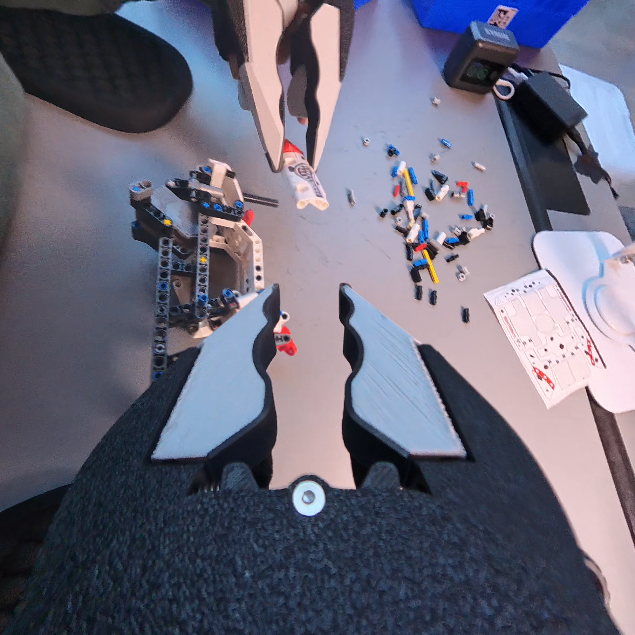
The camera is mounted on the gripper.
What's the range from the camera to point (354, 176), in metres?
That's 0.332 m.
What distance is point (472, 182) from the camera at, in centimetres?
It's 37.8 cm away.
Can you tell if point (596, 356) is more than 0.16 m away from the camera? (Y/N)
Y
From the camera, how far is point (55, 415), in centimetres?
It's 19.7 cm away.
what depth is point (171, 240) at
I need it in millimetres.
It's roughly 188 mm from the lens.
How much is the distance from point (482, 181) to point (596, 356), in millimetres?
254 mm
